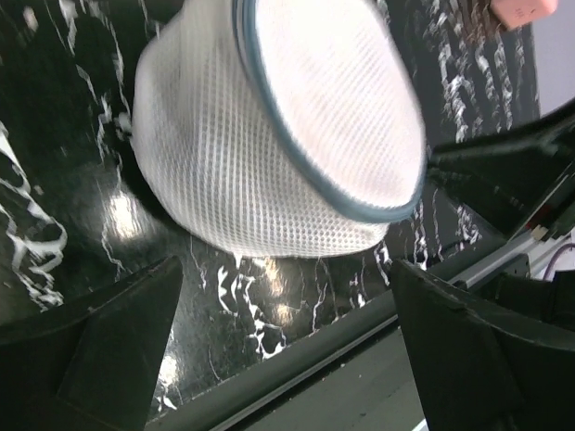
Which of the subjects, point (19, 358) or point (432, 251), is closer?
point (19, 358)

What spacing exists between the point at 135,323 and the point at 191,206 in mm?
108

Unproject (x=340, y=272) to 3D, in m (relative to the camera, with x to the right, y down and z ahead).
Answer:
(0.050, 0.053, 0.337)

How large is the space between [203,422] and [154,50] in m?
0.26

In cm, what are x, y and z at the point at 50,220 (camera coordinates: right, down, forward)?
(-13.6, 0.3, 20.7)

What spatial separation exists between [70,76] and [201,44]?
0.09 meters

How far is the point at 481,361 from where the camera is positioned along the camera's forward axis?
0.08 m

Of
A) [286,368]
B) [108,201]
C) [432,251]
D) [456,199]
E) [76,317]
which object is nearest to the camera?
[76,317]

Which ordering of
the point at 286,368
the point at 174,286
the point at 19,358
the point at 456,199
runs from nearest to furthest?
the point at 19,358, the point at 174,286, the point at 456,199, the point at 286,368

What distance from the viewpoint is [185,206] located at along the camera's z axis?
208mm

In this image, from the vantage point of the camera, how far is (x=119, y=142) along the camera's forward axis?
22.8 cm

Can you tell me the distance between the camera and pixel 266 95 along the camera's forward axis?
16.3cm

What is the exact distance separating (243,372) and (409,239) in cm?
22.5

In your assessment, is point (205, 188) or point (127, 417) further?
point (205, 188)

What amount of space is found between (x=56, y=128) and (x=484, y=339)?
9.17 inches

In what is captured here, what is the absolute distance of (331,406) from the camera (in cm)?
32.7

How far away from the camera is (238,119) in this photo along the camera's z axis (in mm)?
174

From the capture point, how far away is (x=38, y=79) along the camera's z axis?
0.20 metres

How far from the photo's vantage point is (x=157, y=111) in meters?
0.20

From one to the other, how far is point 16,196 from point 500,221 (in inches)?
11.51

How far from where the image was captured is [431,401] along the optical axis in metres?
0.11

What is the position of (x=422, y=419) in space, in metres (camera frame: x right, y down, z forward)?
(0.153, 0.232, 0.403)
